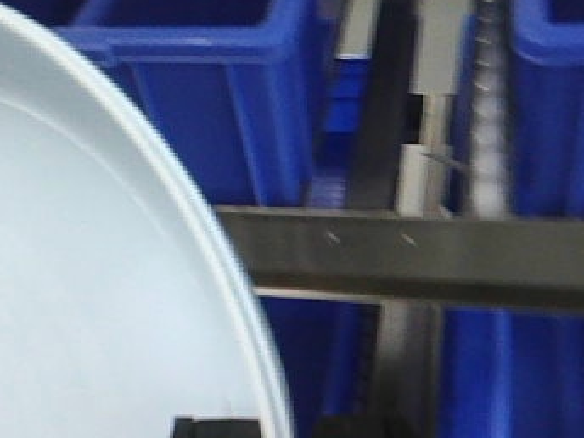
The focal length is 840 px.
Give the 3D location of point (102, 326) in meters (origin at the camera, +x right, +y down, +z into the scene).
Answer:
(-0.040, 0.023, 0.176)

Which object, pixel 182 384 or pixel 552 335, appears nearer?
pixel 182 384

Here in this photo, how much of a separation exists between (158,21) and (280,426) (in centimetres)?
89.8

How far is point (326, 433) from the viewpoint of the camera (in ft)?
0.355

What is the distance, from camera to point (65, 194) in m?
0.170

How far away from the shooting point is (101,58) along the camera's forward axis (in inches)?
23.45

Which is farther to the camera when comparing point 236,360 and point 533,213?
point 533,213

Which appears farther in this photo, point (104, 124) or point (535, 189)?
point (535, 189)

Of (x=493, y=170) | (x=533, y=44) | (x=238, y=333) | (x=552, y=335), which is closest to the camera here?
(x=238, y=333)

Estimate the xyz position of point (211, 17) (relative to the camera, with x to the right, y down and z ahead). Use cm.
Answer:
(-9.0, -22.3, 94.2)

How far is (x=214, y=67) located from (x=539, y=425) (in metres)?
0.609

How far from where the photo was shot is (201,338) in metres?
0.153

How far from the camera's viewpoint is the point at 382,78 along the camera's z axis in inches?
32.16

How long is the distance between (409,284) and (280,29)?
0.222 meters

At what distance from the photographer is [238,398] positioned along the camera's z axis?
136 mm

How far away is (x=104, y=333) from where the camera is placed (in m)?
0.176

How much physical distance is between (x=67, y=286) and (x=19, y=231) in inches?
0.60

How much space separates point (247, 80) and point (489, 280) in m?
0.236

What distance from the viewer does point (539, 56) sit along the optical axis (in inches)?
20.30

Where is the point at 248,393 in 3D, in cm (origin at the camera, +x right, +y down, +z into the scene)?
(-0.7, 2.7, 13.0)

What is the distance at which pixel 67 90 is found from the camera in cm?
14.5

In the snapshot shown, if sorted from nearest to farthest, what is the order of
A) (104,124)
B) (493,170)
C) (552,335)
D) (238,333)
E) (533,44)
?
(238,333), (104,124), (533,44), (493,170), (552,335)

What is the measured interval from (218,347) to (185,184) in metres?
0.037
